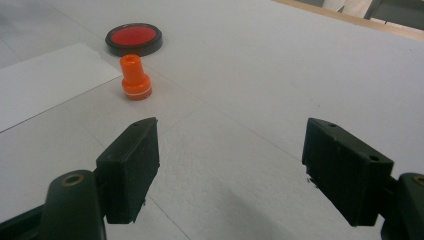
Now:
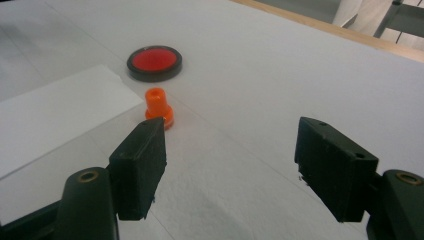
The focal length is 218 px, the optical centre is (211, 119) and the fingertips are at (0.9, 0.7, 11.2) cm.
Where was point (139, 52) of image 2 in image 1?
[118, 29]
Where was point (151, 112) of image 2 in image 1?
[127, 80]
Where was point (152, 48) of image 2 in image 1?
[131, 25]
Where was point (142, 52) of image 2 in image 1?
[121, 29]
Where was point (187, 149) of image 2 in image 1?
[164, 115]
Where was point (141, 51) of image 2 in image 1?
[120, 28]
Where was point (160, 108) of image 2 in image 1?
[136, 75]
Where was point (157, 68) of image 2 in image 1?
[136, 43]
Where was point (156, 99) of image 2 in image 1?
[131, 65]
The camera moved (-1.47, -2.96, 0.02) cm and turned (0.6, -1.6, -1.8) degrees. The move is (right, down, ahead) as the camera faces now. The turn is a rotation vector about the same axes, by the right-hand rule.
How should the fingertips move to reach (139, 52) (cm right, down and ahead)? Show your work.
In image 1: (118, 29)
Lens distortion: small
Without the rotation = (118, 29) rotated by (-0.6, 1.6, 1.8) degrees = (128, 30)
Shift in y = 30 − 52 = -22 px
Pixels from centre = 30 − 119 = -89 px
Depth = (focal length × move down − pixels from centre × move ahead) ÷ shift = (218 × (-2.96) − (-89) × 0.02) ÷ (-22) = (-645.28 − (-1.78)) ÷ (-22) = -643.5 ÷ (-22) = 29.2 cm
Right of the camera = (x − centre x) × depth ÷ focal length = (139 − 211) × 29.2 ÷ 218 = -9.6 cm
Down from the camera = (y − centre y) × depth ÷ focal length = (52 − 119) × 29.2 ÷ 218 = -9.0 cm
From the fingertips = (right, down, depth) − fingertips = (-9.6, -9.0, 29.2) − (0.9, 0.7, 11.2) = (-10.5, -9.7, 18.0) cm
Is that point where the fingertips would close? no
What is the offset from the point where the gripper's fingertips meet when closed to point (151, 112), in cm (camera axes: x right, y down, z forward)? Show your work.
In image 1: (127, 80)
Lens distortion: small
Without the rotation = (127, 80) rotated by (-0.6, 1.6, 1.8) degrees = (135, 80)
Shift in y = 80 − 112 = -32 px
Pixels from centre = 80 − 119 = -39 px
Depth = (focal length × move down − pixels from centre × move ahead) ÷ shift = (218 × (-2.96) − (-39) × 0.02) ÷ (-32) = (-645.28 − (-0.78)) ÷ (-32) = -644.5 ÷ (-32) = 20.1 cm
Right of the camera = (x − centre x) × depth ÷ focal length = (151 − 211) × 20.1 ÷ 218 = -5.5 cm
Down from the camera = (y − centre y) × depth ÷ focal length = (112 − 119) × 20.1 ÷ 218 = -0.6 cm
From the fingertips = (right, down, depth) − fingertips = (-5.5, -0.6, 20.1) − (0.9, 0.7, 11.2) = (-6.4, -1.3, 8.9) cm
Is that point where the fingertips would close? no
